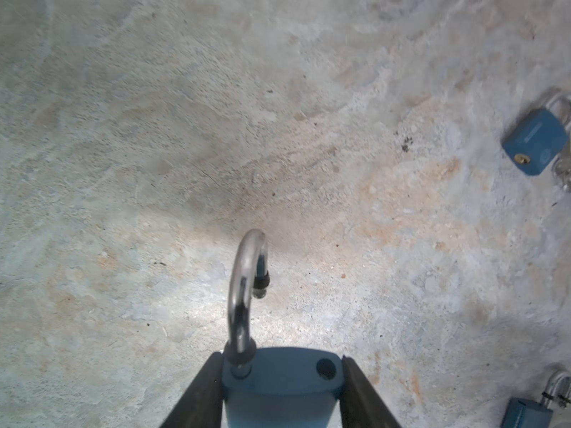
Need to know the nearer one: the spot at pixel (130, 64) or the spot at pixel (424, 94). The spot at pixel (130, 64)
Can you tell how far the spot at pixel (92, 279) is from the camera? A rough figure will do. About 7 in
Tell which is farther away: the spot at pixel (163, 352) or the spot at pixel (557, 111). The spot at pixel (557, 111)
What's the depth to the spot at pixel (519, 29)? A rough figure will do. About 8 in
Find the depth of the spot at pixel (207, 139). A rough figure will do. About 7 in
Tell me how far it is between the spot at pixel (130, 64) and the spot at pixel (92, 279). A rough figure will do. About 6 in
